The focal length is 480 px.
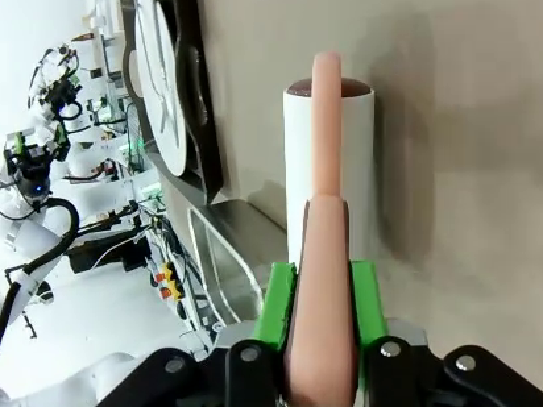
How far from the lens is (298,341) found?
114 mm

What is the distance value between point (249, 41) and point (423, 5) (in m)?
0.202

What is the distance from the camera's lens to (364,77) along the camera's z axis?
24.1 cm

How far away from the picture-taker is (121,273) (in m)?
4.871

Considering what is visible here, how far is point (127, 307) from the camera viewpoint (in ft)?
14.971

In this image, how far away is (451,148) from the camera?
0.198 m

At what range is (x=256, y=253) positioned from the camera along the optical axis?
35.4 centimetres

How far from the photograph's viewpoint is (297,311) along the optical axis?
12.5 centimetres

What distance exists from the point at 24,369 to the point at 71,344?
0.583m

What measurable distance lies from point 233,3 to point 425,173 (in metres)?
0.241

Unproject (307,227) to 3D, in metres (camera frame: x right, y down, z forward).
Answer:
(0.012, 0.008, 0.161)

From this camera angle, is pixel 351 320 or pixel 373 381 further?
pixel 351 320

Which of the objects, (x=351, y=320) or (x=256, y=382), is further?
(x=351, y=320)

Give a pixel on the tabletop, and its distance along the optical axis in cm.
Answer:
(539, 49), 14.1 cm

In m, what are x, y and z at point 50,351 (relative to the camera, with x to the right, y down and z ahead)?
(-2.212, 1.467, 4.248)

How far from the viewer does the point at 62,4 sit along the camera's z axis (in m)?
4.451

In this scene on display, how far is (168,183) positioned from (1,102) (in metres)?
4.602

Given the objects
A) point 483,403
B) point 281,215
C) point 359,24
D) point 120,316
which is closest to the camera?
point 483,403
